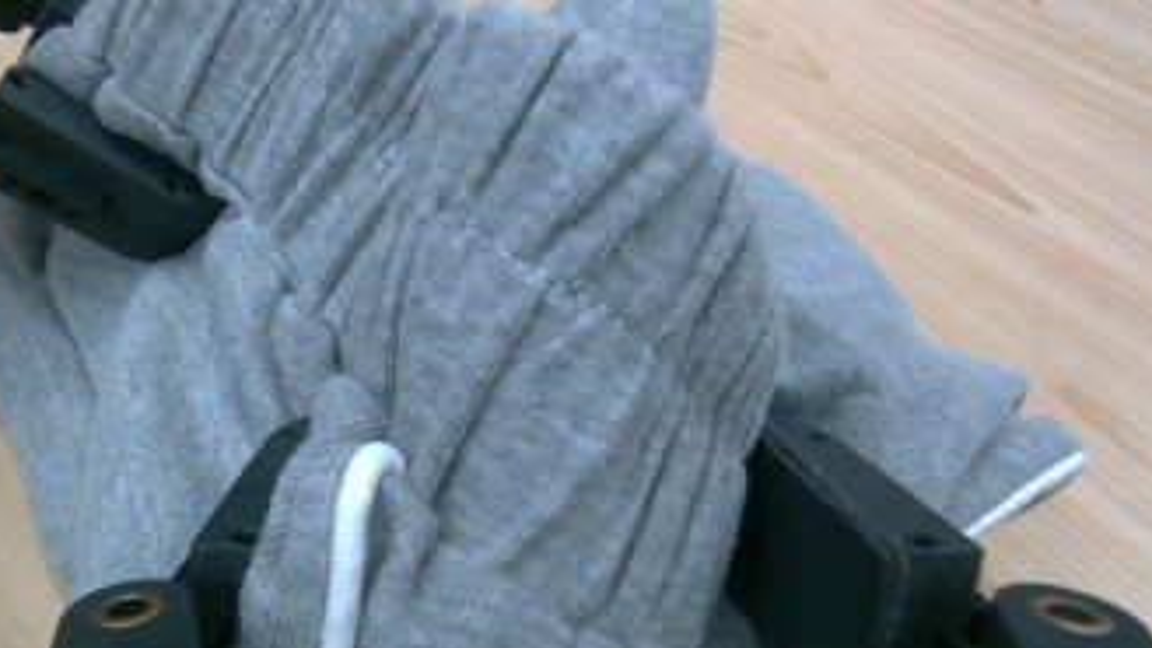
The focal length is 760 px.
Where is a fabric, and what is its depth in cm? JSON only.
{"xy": [502, 278], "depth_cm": 8.4}
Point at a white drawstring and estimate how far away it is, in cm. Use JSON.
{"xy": [372, 464], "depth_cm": 8.0}
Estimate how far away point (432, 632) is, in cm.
7.0
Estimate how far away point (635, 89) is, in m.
0.080
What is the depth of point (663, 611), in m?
0.079
